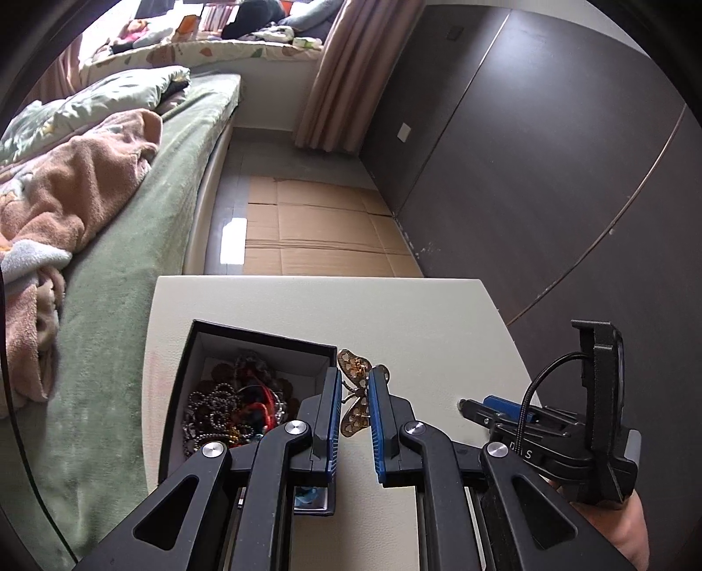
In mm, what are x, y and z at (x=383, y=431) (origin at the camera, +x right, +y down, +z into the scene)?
(10, 39, 78)

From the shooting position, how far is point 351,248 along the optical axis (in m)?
1.012

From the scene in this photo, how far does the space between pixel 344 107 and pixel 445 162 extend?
27.82 inches

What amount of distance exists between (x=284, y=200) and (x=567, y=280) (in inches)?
41.78

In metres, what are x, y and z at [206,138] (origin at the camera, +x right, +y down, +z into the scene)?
(-0.335, -0.381, 0.462)

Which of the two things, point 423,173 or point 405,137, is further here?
point 405,137

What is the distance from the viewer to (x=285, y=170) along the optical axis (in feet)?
3.988

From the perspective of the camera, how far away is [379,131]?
1.304 meters

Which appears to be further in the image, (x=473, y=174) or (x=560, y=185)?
(x=473, y=174)

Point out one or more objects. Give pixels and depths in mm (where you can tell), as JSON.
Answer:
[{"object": "gold butterfly brooch", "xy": [360, 396]}, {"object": "tan blanket", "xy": [74, 185]}, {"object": "open black jewelry box", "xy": [259, 338], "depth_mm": 174}]

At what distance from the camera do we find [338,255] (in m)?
0.969

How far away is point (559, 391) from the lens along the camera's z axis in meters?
0.515

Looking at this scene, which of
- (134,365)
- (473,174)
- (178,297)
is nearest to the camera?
(134,365)

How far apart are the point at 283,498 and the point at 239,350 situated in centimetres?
14.7

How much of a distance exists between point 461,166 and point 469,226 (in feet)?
0.751

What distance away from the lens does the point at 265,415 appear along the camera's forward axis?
15.3cm

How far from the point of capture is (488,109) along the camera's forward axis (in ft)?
2.115

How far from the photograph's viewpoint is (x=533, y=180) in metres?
0.563
